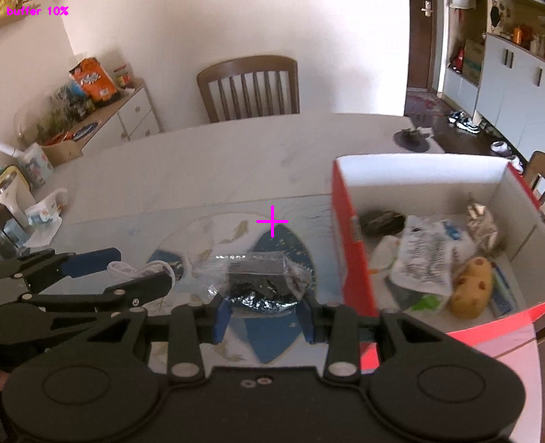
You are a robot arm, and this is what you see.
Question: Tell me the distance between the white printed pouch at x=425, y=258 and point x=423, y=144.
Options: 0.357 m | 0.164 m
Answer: 0.357 m

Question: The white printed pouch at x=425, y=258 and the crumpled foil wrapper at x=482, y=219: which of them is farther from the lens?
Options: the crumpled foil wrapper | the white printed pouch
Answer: the crumpled foil wrapper

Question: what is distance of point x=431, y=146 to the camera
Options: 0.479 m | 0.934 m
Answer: 0.479 m

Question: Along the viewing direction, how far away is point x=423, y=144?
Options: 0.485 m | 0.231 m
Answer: 0.485 m

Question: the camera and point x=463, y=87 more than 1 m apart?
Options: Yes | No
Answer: Yes

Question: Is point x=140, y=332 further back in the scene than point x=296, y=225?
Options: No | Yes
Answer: No

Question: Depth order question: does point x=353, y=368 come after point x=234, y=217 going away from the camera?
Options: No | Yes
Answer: No

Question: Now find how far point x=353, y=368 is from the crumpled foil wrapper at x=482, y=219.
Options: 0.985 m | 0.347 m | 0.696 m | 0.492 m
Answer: 0.347 m

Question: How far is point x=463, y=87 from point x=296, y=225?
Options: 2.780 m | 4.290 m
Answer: 2.780 m

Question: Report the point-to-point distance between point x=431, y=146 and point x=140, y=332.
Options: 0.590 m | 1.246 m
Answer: 0.590 m

